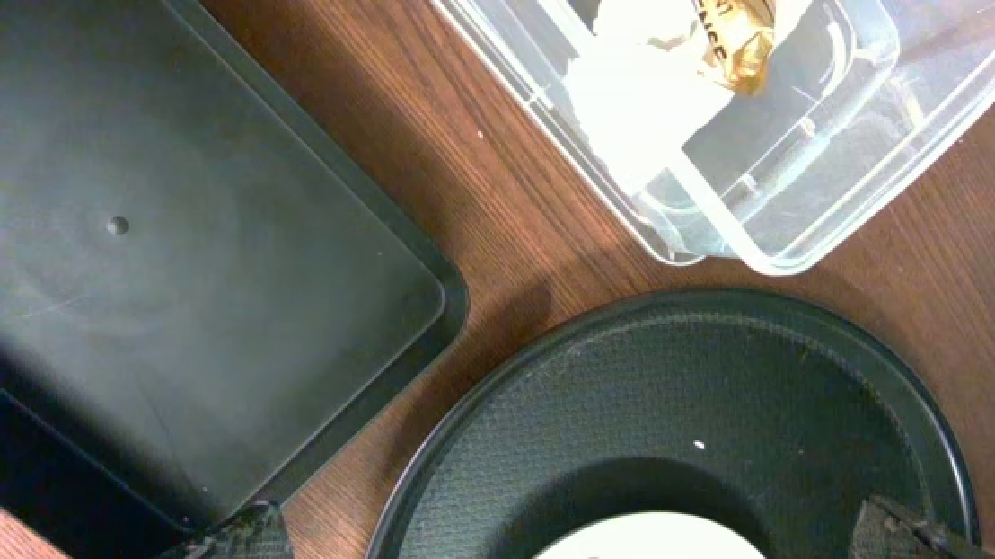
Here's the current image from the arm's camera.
<question>Is the black tray seen at (712, 405) left or right of the gripper, and by how much in cm?</question>
<answer>Maybe 7.6 centimeters to the right.</answer>
<question>Determine if the end effector, advanced 46 centimeters along its pointing direction, would still be short of the black tray seen at (712, 405).</question>
<answer>no</answer>
